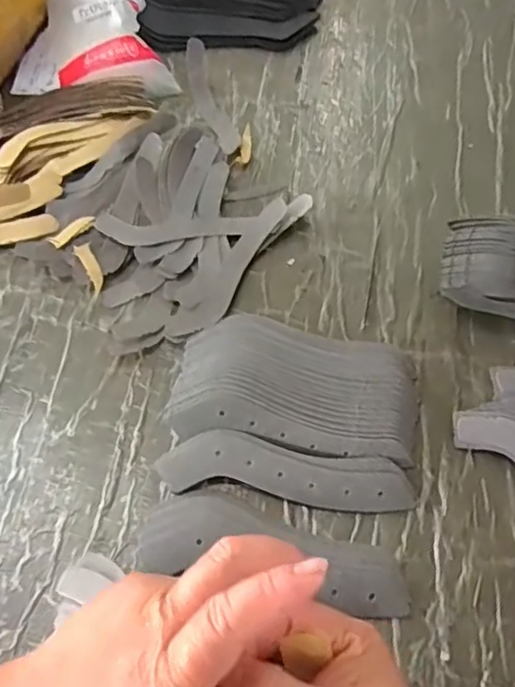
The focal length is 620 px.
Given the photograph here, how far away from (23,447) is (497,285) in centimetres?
36.8

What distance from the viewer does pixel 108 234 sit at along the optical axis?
0.514 m

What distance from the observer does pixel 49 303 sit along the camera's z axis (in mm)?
501

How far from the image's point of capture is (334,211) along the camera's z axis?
0.549 metres

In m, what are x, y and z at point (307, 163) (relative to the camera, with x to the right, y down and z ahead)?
(0.047, -0.172, 0.577)

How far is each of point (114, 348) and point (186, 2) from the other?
1.384ft

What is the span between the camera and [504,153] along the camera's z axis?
583 mm

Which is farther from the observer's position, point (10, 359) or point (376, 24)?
point (376, 24)

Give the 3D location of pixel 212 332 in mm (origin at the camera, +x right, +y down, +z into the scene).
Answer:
(-35, -9, 478)

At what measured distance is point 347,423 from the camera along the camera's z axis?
1.404 ft

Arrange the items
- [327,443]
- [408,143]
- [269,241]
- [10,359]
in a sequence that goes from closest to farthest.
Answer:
[327,443], [10,359], [269,241], [408,143]

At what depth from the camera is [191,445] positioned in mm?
430

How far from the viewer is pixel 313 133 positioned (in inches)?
23.41

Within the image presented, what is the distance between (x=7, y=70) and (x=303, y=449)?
0.501 meters

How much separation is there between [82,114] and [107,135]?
4.1 cm

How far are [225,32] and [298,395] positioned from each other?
0.438 metres

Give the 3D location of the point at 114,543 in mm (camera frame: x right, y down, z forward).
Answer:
(-94, 131, 411)

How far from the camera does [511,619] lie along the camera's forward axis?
0.386 meters

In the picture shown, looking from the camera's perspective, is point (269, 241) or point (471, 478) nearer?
point (471, 478)

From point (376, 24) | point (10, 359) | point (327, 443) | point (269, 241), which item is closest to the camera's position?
point (327, 443)

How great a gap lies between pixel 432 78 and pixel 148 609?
1.912ft

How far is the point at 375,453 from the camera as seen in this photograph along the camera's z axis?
424mm
